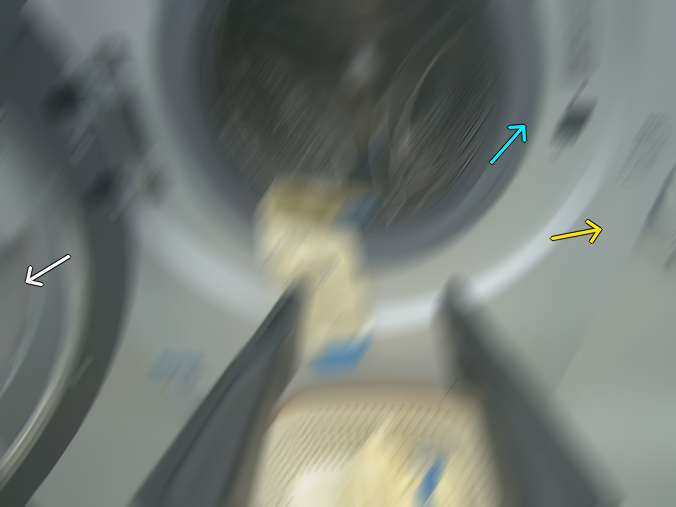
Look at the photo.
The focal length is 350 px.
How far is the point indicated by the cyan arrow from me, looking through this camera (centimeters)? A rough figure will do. 28 cm.
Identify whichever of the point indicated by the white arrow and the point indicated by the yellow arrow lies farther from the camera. Farther: the point indicated by the yellow arrow
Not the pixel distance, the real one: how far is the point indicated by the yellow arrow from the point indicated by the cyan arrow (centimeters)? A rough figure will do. Approximately 13 cm.
